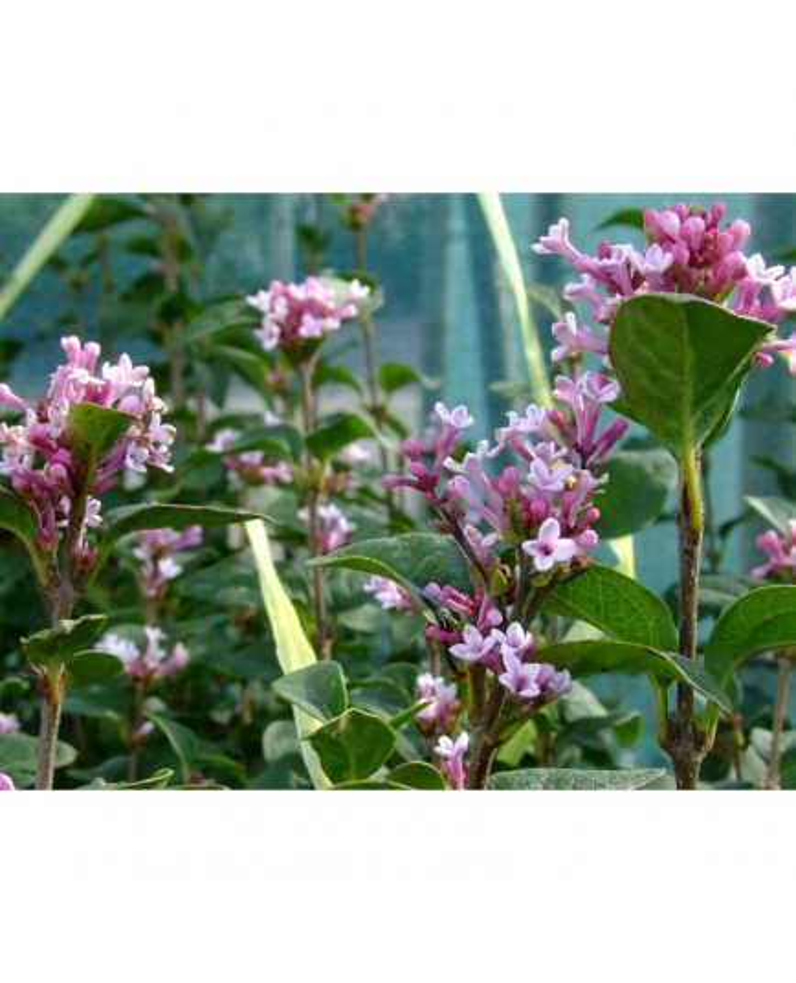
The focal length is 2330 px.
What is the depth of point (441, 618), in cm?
63.0
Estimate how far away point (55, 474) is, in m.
0.644
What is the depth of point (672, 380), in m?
0.599
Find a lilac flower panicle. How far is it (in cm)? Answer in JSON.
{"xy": [303, 312], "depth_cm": 103.9}
